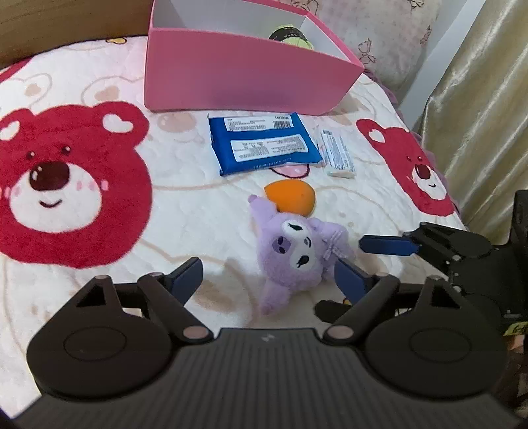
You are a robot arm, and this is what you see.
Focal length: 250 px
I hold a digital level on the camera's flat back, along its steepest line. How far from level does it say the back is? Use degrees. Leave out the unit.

33

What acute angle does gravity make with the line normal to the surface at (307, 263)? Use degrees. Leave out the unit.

7

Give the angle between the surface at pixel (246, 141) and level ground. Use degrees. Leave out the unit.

4

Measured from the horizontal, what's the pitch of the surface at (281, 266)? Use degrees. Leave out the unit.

22

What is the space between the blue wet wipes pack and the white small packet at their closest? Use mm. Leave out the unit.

13

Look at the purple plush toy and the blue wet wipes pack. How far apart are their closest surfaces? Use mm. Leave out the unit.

39

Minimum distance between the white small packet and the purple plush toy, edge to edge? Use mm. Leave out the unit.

88

